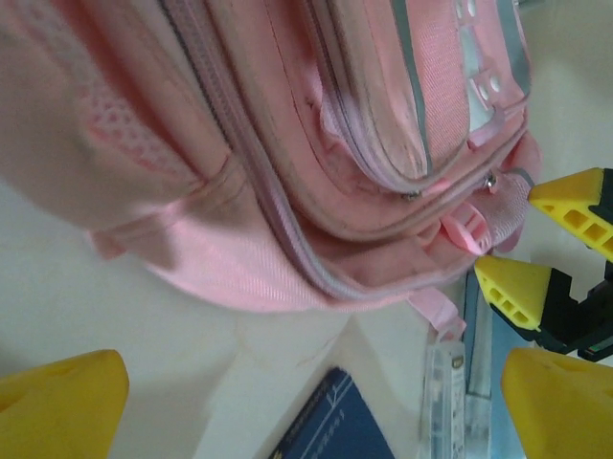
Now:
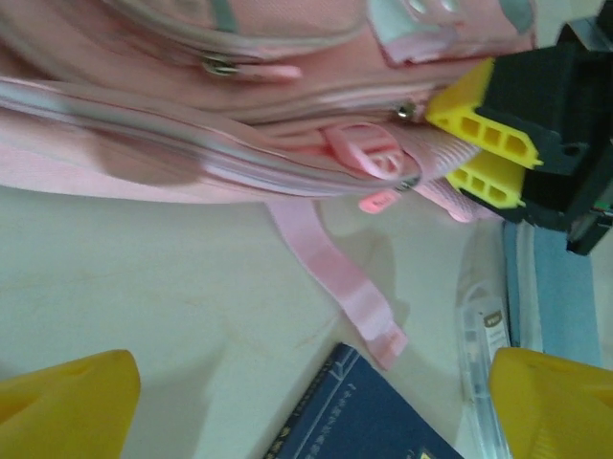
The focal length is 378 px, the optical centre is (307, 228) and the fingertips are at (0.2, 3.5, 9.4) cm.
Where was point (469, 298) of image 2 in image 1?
[441, 339]
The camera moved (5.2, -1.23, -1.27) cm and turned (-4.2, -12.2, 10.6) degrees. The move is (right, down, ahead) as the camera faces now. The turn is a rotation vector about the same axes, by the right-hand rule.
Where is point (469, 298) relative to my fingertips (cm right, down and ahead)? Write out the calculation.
In image 1: (441, 339)
Lens distortion: small
With the camera's turn undone = (441, 339) rotated by (4.2, 12.2, -10.6) degrees = (555, 284)
Parallax in x = 555 - 469 = 86 px
Pixels from centre = 555 - 307 = 248 px
Depth = (focal length · move right - pixels from centre · move ahead) / parallax = (378 · 5.2 - 248 · (-1.27)) / 86 = (1965.6 - (-314.96)) / 86 = 2280.56 / 86 = 26.5 cm
Right of the camera = (x - centre x) · depth / focal length = (469 - 307) · 26.5 / 378 = 11.4 cm
Down from the camera = (y - centre y) · depth / focal length = (298 - 228) · 26.5 / 378 = 4.9 cm
Offset = (right, down, depth) - fingertips = (11.4, 4.9, 26.5) - (0.2, 3.5, 9.4) = (11.2, 1.4, 17.1) cm
Between the fingers? no
